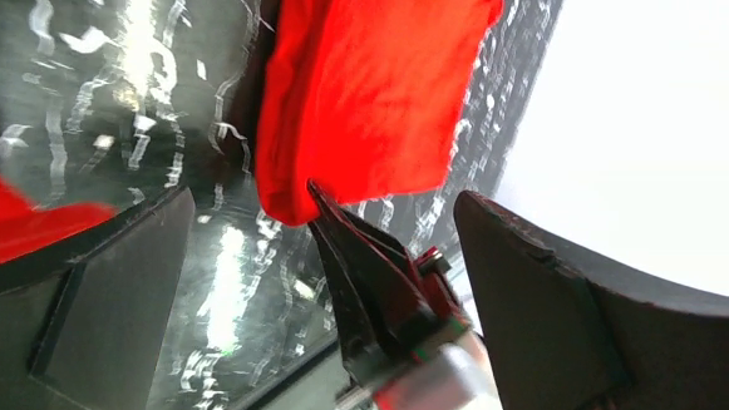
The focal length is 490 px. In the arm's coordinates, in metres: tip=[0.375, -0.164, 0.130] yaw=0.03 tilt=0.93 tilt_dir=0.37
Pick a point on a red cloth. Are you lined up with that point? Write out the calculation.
Red cloth: at (393, 1)
Spot straight below the gripper: (106, 79)
Gap right in the image ≈ 0.179 m
Gap up in the image ≈ -0.004 m
Image right, in the arm's axes = (cos(yaw), sin(yaw)) = (cos(0.03), sin(0.03)) = (1.000, 0.030)
Image up, in the arm's axes = (-sin(yaw), cos(yaw)) = (-0.030, 1.000)
Move = gap right · image right + gap up · image up = 0.179 · (1.000, 0.030) + (-0.004) · (-0.030, 1.000) = (0.179, 0.001) m
Target = tip + move = (0.375, -0.164) + (0.179, 0.001) = (0.554, -0.163) m
Length of the move = √(0.179² + 0.001²) = 0.179 m
Lined up (within 0.02 m)? 0.179 ≥ 0.02, so no
